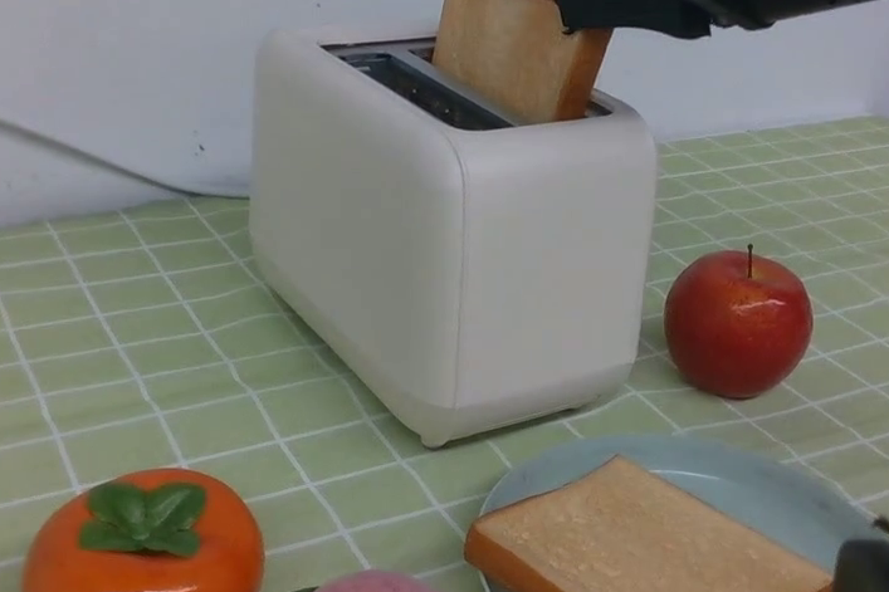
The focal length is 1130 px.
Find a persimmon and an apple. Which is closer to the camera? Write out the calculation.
Persimmon: pixel (145, 559), depth ≈ 39.9 cm
Apple: pixel (738, 311), depth ≈ 60.1 cm
Depths: 39.9 < 60.1
Answer: persimmon
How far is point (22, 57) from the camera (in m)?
0.731
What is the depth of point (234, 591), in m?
0.411
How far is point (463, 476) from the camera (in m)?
0.551
